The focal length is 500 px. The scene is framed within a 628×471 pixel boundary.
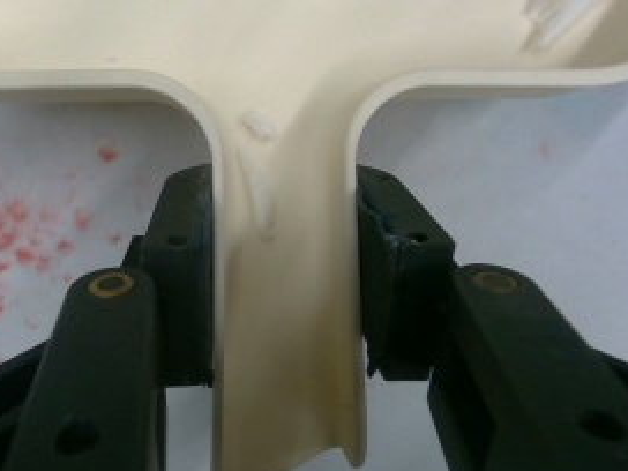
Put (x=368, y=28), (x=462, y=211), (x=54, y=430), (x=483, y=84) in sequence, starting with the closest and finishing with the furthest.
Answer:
(x=54, y=430)
(x=483, y=84)
(x=368, y=28)
(x=462, y=211)

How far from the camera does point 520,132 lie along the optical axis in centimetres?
13.5

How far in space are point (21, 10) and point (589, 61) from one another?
121 mm

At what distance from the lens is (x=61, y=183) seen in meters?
0.12

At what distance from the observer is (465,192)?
0.445 feet

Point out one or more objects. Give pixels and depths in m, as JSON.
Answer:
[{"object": "tray", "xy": [435, 21], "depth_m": 0.117}, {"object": "cream plastic dustpan", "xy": [271, 33], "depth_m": 0.110}]

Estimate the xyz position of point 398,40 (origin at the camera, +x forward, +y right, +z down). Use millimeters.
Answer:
(116, 19, -44)

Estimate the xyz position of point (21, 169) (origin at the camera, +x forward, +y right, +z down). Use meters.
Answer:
(0.114, -0.071, -0.016)

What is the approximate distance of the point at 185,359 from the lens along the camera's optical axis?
0.238ft

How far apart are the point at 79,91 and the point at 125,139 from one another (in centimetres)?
3.9

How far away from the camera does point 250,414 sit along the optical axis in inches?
3.61

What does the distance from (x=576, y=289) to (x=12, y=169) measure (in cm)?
15.2

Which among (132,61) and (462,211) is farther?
(462,211)

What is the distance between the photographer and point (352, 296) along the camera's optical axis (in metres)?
0.09

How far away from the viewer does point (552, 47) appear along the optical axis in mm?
120

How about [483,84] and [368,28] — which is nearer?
[483,84]

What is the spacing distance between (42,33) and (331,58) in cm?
6.2

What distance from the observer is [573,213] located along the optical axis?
0.14m
